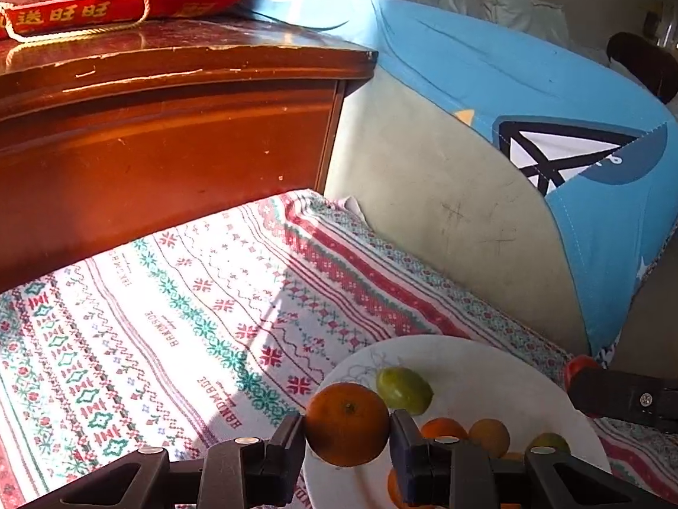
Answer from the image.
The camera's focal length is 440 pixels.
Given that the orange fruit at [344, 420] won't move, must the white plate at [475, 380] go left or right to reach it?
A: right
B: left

B

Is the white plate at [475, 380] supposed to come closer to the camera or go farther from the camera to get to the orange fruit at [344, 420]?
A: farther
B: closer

B

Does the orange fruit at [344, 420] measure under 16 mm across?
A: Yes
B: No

B

